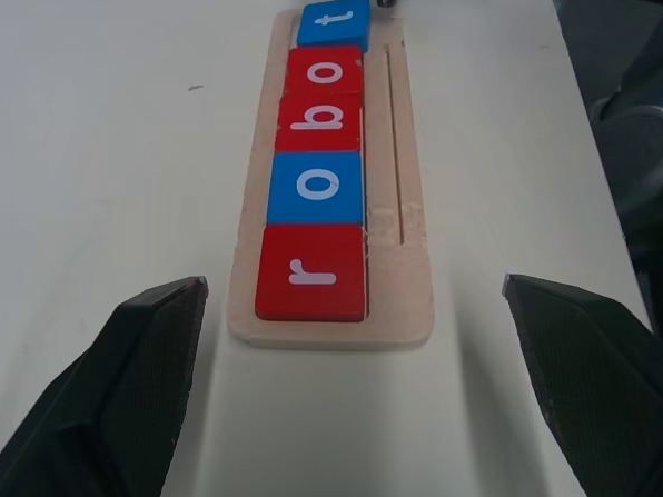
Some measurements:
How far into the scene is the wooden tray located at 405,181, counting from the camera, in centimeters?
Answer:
15.3 centimeters
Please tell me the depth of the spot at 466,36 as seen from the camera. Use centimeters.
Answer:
20.7 centimeters
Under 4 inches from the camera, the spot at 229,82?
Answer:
No
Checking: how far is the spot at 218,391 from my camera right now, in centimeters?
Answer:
12.1 centimeters
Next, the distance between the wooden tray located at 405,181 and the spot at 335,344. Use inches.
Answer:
2.5 inches
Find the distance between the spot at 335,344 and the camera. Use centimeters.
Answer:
12.3 centimeters
